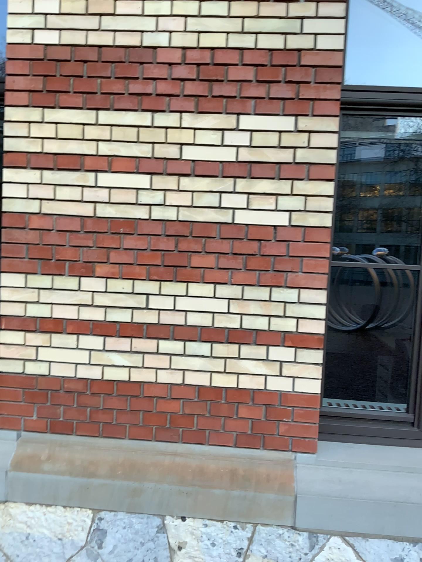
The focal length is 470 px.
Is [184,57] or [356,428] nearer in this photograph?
[184,57]

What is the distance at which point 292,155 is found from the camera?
6.94ft

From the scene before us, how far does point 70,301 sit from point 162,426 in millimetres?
741

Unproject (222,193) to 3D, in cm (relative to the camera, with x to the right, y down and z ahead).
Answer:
(5, -38, 215)

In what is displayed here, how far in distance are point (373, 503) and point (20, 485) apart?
1.63 metres

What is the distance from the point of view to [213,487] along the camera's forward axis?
214cm

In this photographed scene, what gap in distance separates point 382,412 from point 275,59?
1840 millimetres

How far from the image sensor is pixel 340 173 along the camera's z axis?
214 cm

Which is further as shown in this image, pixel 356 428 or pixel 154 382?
pixel 356 428

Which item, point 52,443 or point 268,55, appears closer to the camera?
point 268,55

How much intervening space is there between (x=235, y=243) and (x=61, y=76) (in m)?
1.12

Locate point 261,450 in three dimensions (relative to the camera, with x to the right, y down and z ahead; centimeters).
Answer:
(24, 83, 221)

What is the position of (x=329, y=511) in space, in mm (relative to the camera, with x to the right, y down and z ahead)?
(537, 1065, 2100)

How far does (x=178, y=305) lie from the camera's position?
2.19m

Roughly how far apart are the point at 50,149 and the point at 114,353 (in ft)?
3.30

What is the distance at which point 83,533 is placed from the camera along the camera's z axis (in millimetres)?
2180

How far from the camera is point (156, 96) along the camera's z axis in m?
2.14

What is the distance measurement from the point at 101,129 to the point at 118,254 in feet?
1.92

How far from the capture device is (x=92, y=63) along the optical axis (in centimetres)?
215

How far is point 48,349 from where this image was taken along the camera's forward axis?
2.24m

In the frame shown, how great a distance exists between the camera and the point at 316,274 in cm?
214
